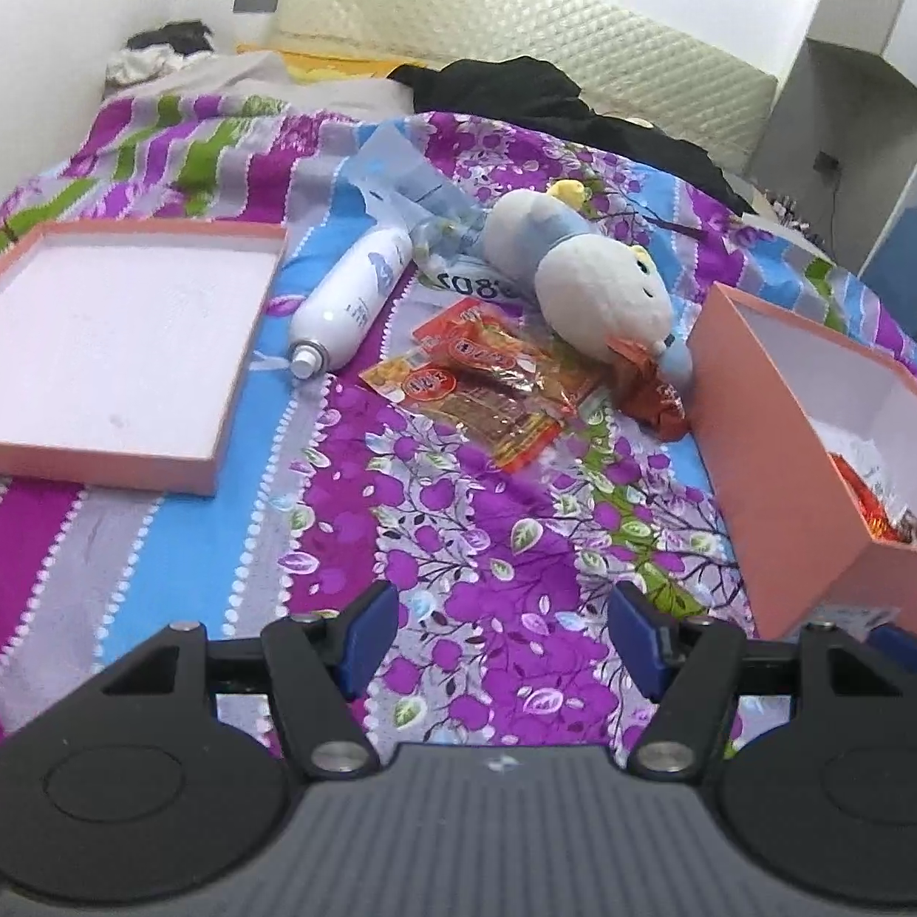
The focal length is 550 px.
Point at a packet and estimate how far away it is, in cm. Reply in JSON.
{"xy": [503, 422], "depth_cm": 42.2}
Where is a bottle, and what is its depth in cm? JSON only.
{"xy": [330, 325], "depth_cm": 39.2}
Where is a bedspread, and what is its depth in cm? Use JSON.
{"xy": [39, 581], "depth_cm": 21.7}
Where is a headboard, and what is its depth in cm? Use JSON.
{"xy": [630, 65], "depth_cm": 154.1}
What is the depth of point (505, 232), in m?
0.524
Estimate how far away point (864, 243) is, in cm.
166.3
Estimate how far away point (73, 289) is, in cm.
39.5
